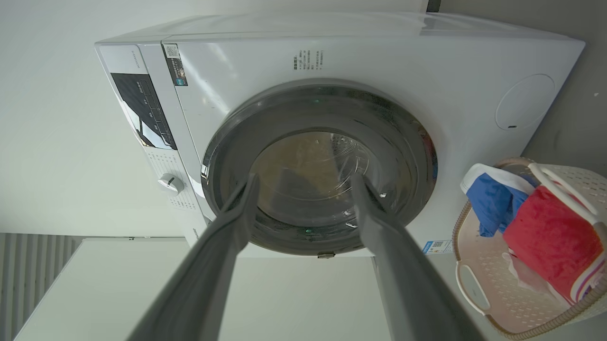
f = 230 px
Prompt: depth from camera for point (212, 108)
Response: 419 millimetres

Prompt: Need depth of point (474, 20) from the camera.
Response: 569 millimetres

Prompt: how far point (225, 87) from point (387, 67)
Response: 269 millimetres

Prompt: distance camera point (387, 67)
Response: 378 millimetres

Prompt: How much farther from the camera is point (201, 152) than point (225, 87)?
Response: 89 millimetres

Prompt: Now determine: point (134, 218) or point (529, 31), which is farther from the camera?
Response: point (134, 218)

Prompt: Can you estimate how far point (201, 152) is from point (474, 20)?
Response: 733 millimetres

